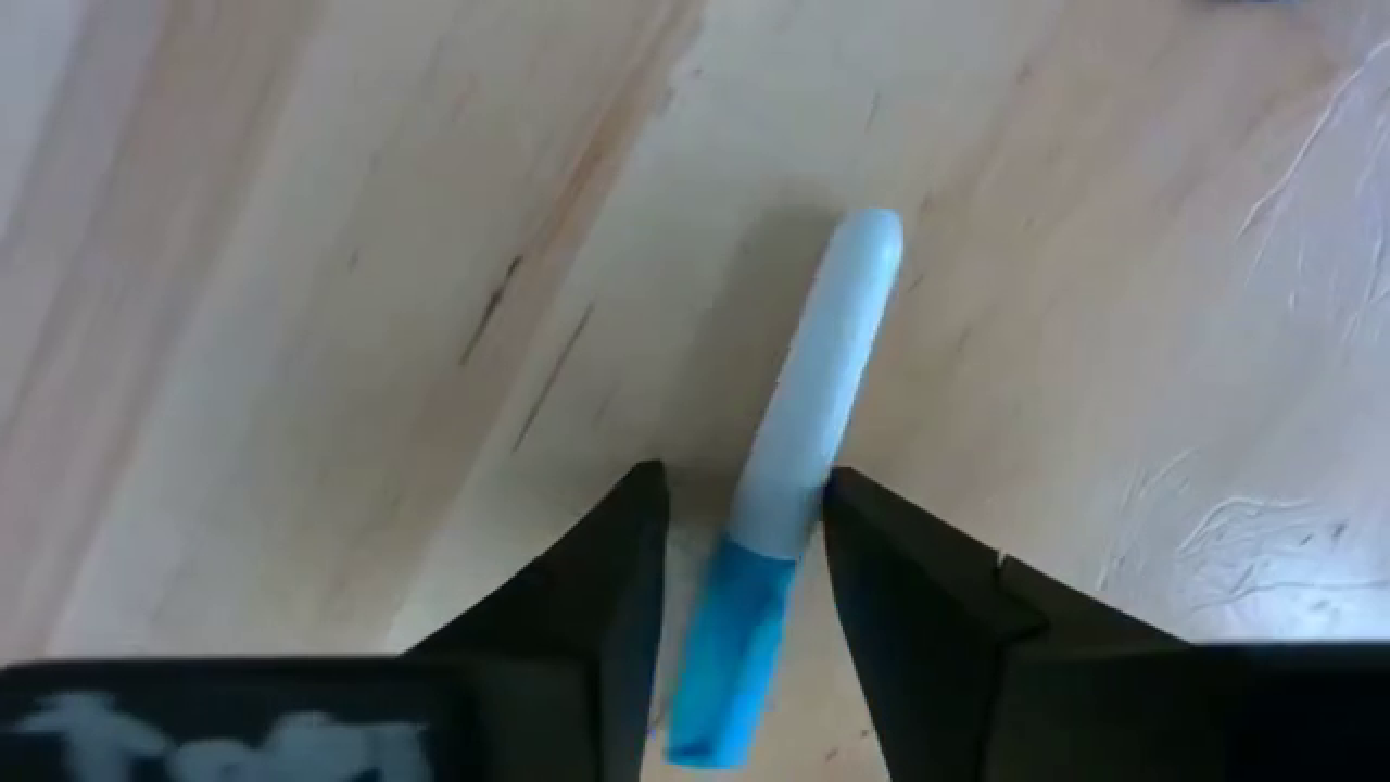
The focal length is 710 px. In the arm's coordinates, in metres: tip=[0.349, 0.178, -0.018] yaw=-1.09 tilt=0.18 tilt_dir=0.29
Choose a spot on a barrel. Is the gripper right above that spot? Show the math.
Barrel: at (787, 489)
Spot straight below the gripper: (760, 507)
Offset right in the picture ≈ 0.001 m
Offset up in the picture ≈ 0.010 m
Picture right, in the arm's axes = (cos(yaw), sin(yaw)) = (cos(-1.09), sin(-1.09)) = (0.462, -0.887)
Picture up, in the arm's axes = (-sin(yaw), cos(yaw)) = (0.887, 0.462)
Move = offset right × picture right + offset up × picture up = 0.001 × (0.462, -0.887) + 0.010 × (0.887, 0.462) = (0.009, 0.004) m
New position = tip + move = (0.349, 0.178) + (0.009, 0.004) = (0.358, 0.182) m
Distance to move = √(0.009² + 0.004²) = 0.010 m
Lined up (within 0.02 m)? 0.010 < 0.02, so yes
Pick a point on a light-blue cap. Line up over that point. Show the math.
Light-blue cap: at (809, 413)
Spot straight below the gripper: (760, 507)
Offset right in the picture ≈ 0.003 m
Offset up in the picture ≈ 0.019 m
Picture right, in the arm's axes = (cos(yaw), sin(yaw)) = (cos(-1.09), sin(-1.09)) = (0.462, -0.887)
Picture up, in the arm's axes = (-sin(yaw), cos(yaw)) = (0.887, 0.462)
Move = offset right × picture right + offset up × picture up = 0.003 × (0.462, -0.887) + 0.019 × (0.887, 0.462) = (0.018, 0.006) m
New position = tip + move = (0.349, 0.178) + (0.018, 0.006) = (0.367, 0.184) m
Distance to move = √(0.018² + 0.006²) = 0.019 m
Already lined up (within 0.02 m)? 0.019 < 0.02, so yes
